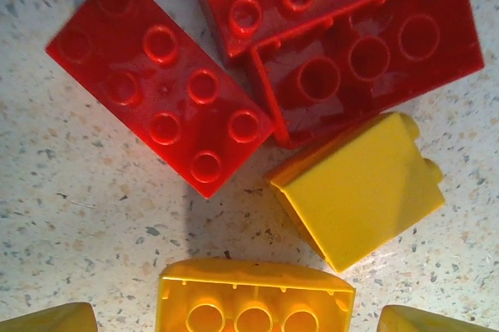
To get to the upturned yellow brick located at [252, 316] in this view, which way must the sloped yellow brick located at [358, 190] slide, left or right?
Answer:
left
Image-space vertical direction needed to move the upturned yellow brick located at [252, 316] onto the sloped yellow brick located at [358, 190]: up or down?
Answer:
up
